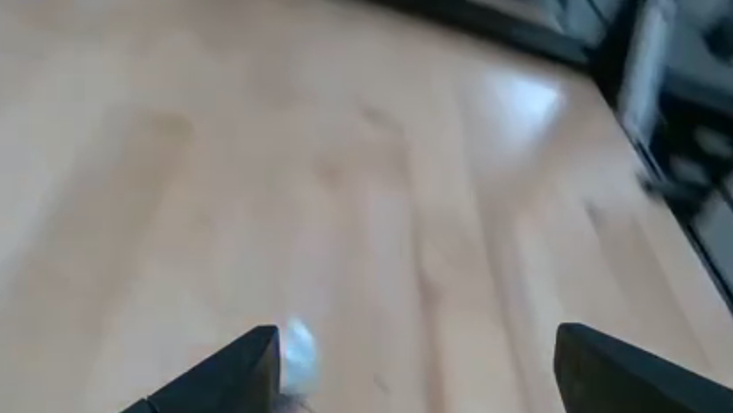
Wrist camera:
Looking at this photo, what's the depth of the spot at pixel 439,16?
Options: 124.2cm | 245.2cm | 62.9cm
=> 62.9cm
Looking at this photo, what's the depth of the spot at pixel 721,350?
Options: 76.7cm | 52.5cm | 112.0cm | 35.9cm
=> 35.9cm
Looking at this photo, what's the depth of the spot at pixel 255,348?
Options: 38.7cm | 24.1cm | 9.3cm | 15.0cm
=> 9.3cm
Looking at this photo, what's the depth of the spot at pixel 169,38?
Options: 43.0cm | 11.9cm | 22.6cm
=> 43.0cm
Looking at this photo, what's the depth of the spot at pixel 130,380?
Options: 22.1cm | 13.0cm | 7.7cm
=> 22.1cm
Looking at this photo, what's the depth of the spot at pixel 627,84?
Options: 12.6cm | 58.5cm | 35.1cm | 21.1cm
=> 58.5cm
